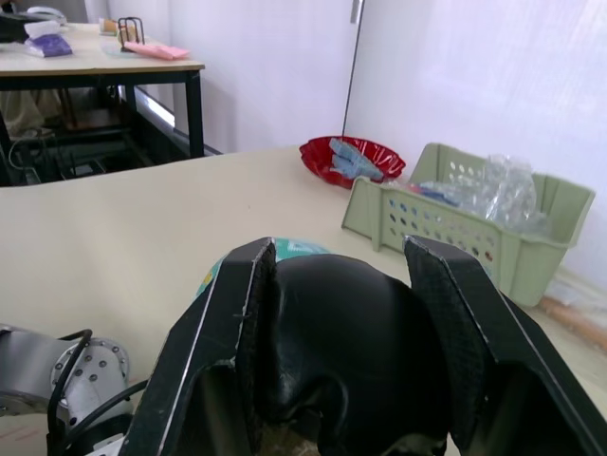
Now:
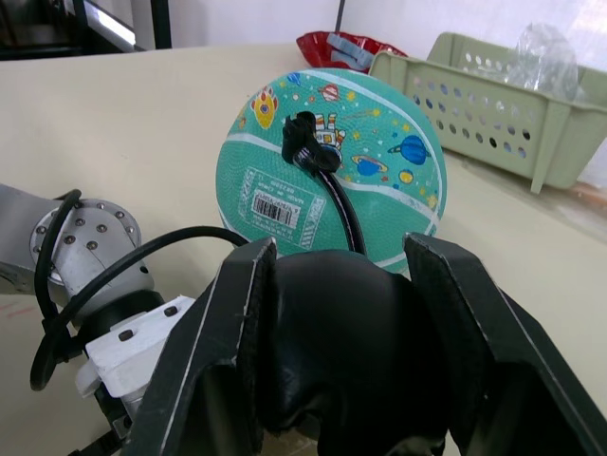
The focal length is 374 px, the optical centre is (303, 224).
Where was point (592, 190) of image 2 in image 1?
[560, 307]
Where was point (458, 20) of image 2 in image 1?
[447, 128]
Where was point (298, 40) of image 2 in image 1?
[301, 148]
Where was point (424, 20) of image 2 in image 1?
[418, 126]
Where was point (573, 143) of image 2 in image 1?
[530, 268]
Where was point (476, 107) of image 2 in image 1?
[443, 230]
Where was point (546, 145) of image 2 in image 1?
[506, 269]
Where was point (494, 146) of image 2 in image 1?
hidden
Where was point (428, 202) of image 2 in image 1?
hidden
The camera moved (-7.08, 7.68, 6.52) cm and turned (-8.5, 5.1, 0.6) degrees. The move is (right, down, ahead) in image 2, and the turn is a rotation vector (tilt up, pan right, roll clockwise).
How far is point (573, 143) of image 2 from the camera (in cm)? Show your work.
Same point in image 1: (530, 268)
Lens distortion: small
Corrected for the turn = (530, 268) rotated by (8.5, -5.1, -0.6) degrees = (486, 209)
Disparity in x = 486 − 573 = -87 px
Pixels from centre = 486 − 303 = 183 px
Depth = (focal length × move right − pixels from centre × move ahead) ÷ disparity = (374 × (-7.08) − 183 × 6.52) ÷ (-87) = (-2647.92 − 1193.16) ÷ (-87) = -3841.08 ÷ (-87) = 44.2 cm
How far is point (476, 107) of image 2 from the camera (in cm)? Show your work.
Same point in image 1: (443, 230)
Lens distortion: small
Corrected for the turn = (443, 230) rotated by (8.5, -5.1, -0.6) degrees = (407, 174)
Disparity in x = 407 − 476 = -69 px
Pixels from centre = 407 − 303 = 104 px
Depth = (focal length × move right − pixels from centre × move ahead) ÷ disparity = (374 × (-7.08) − 104 × 6.52) ÷ (-69) = (-2647.92 − 678.08) ÷ (-69) = -3326 ÷ (-69) = 48.2 cm
